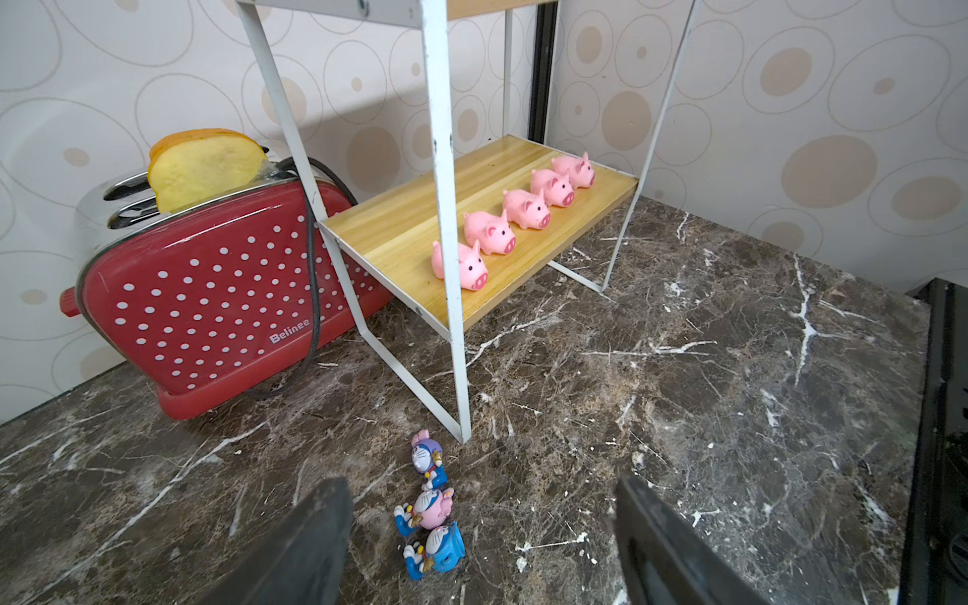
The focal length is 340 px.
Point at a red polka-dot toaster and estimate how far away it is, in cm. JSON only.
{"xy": [189, 291], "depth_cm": 30.6}
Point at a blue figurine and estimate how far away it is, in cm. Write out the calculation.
Pixel: (441, 555)
Endpoints: (405, 560), (462, 542)
Size in the image = √((462 - 405)² + (560 - 542)²) = 60 px
Real size ≈ 4.8 cm
Distance = focal length × real size / size in the image = 340 × 4.8 / 60 = 27.2 cm
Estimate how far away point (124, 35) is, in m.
0.343
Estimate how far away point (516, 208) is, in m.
0.313
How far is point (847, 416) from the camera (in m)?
0.360
